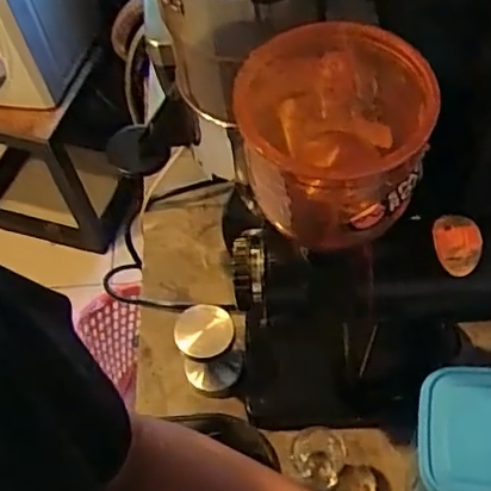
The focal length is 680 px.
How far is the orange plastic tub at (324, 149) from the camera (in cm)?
38.6
